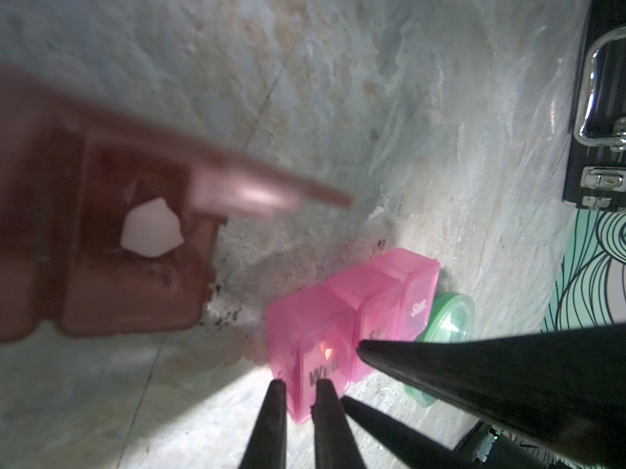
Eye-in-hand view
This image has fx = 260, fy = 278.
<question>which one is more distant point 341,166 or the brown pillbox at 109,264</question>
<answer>point 341,166</answer>
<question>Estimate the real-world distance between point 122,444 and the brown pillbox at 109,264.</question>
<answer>57mm</answer>
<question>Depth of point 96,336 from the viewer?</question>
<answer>68mm</answer>
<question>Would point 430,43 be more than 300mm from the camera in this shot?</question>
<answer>no</answer>
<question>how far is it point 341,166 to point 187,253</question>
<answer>67mm</answer>
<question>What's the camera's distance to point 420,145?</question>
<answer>141mm</answer>
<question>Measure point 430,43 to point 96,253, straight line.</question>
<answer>155mm</answer>
